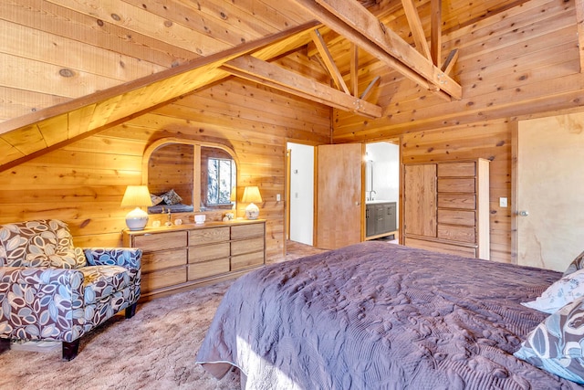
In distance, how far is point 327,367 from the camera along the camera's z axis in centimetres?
99

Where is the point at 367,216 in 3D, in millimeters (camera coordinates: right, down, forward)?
(1587, 462, 5430)

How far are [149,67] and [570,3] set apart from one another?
165 inches

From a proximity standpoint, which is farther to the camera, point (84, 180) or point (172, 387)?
point (84, 180)

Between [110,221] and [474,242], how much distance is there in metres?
4.20

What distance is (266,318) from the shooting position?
129 cm

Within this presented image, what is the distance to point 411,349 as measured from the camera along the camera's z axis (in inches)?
33.8

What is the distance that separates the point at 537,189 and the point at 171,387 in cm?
393

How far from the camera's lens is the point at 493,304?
1.17 metres

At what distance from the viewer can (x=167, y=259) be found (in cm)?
292

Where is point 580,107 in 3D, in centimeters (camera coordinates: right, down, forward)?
(297, -90, 265)

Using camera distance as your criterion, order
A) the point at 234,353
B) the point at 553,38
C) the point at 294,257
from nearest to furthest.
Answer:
the point at 234,353
the point at 553,38
the point at 294,257

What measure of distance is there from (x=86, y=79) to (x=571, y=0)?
4.50 metres

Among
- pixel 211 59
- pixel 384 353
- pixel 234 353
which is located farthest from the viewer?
pixel 211 59

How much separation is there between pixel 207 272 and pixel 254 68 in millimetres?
2473

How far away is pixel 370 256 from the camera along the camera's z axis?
6.58 feet

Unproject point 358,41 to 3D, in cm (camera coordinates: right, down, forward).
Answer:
(57, -131, 221)

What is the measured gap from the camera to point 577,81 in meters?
2.72

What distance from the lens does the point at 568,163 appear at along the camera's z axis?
8.84 feet

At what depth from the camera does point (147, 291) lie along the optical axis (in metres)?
2.78

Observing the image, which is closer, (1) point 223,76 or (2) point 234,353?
(2) point 234,353

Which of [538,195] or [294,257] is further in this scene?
[294,257]

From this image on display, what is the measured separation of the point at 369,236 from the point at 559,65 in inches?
148
